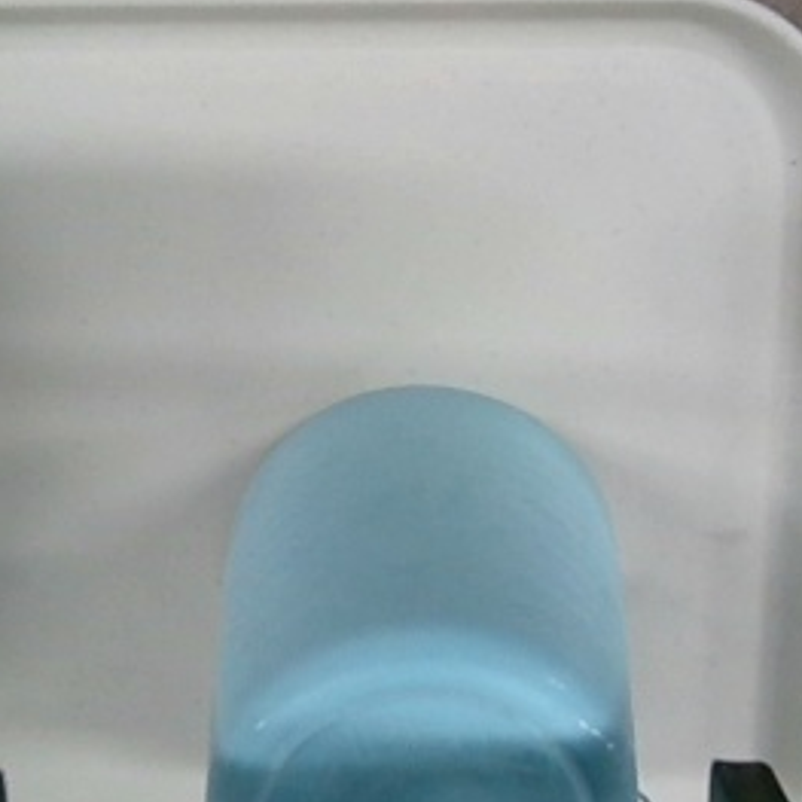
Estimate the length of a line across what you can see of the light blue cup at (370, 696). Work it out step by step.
Actual size ≈ 5.4 cm
Edge pixels: (218, 696), (626, 696)
Size in pixels = 626 - 218 = 408 px
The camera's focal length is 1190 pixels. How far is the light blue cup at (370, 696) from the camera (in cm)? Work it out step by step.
Depth = focal length · actual size / size in pixels = 1190 · 5.4 / 408 = 15.8 cm
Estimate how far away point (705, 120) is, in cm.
21.0
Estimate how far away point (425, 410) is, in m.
0.214
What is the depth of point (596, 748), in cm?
14.6
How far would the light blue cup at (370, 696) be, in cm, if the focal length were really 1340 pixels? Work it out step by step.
Depth = focal length · actual size / size in pixels = 1340 · 5.4 / 408 = 17.7 cm
